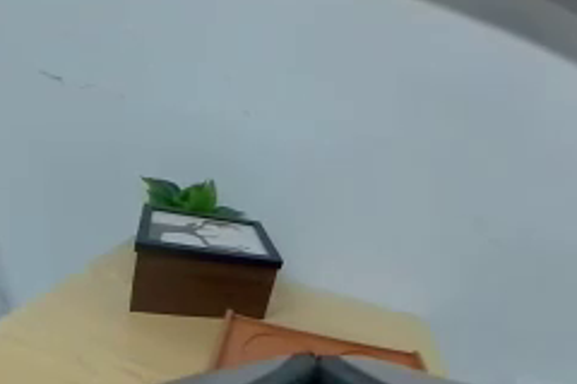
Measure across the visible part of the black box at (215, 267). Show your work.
Real size ~ 20.1 cm
Edge pixels: (135, 252), (274, 278)
Apparent size = sqrt((274 - 135)**2 + (278 - 252)**2) = 141 px
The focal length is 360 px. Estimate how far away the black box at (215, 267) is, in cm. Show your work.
Distance from the camera = focal length * real size / apparent size = 360 * 20.1 / 141 = 51.3 cm
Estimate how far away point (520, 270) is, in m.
0.67
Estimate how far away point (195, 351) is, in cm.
43.4
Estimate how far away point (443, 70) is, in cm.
63.3
